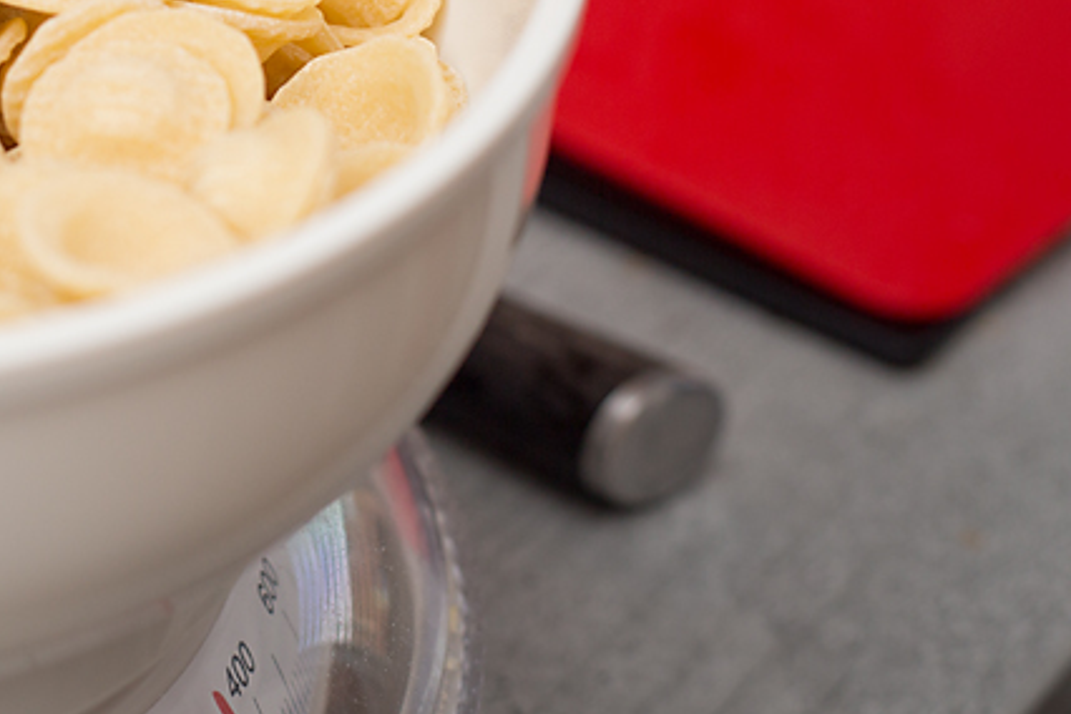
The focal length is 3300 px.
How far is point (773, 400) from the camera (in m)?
0.444
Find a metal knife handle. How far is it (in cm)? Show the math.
Location: (582, 408)
Edges: (458, 368), (710, 453)
Size in pixels = √((710 - 458)² + (453 - 368)²) = 266 px
Real size ≈ 3.3 cm
Depth = focal length · real size / size in pixels = 3300 · 3.3 / 266 = 40.9 cm
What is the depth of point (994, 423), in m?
0.442
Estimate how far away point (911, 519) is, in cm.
42.0
